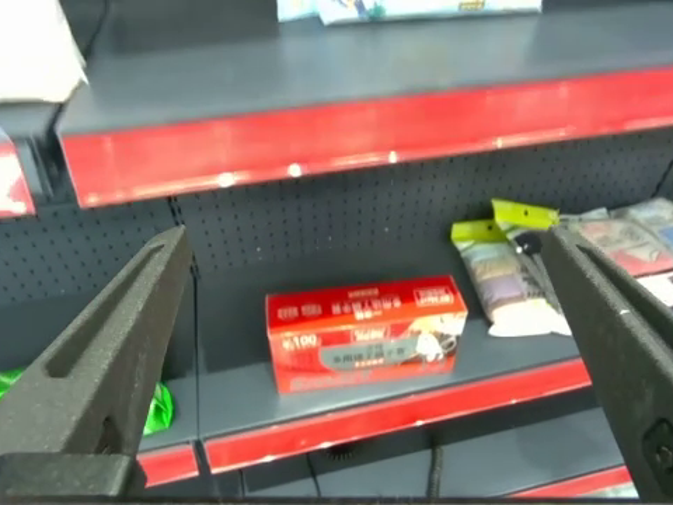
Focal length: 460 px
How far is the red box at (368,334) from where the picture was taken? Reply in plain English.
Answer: The red box at (368,334) is at a depth of 55.0 centimeters.
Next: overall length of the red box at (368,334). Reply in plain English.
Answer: The overall length of the red box at (368,334) works out to 23.5 centimeters.
